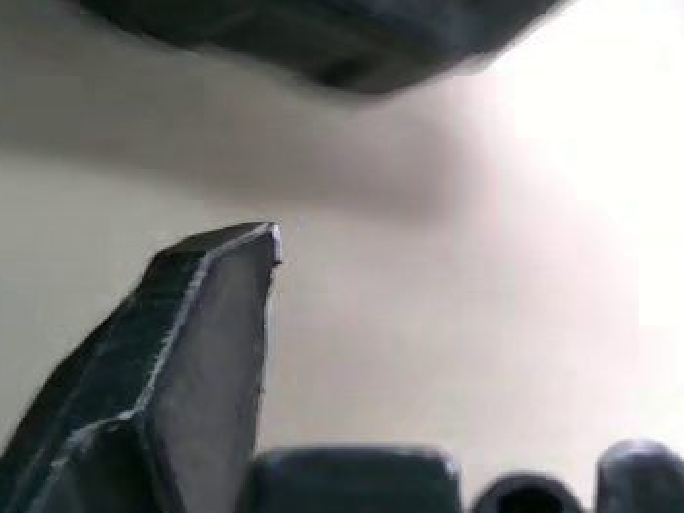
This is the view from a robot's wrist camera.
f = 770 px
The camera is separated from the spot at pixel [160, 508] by 6.4 centimetres.
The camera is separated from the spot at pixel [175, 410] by 6.5 centimetres.
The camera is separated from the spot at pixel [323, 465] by 5.3 centimetres.
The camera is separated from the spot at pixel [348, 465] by 5.3 centimetres.
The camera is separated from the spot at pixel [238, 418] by 8.0 centimetres.
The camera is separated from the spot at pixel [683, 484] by 5.0 centimetres.
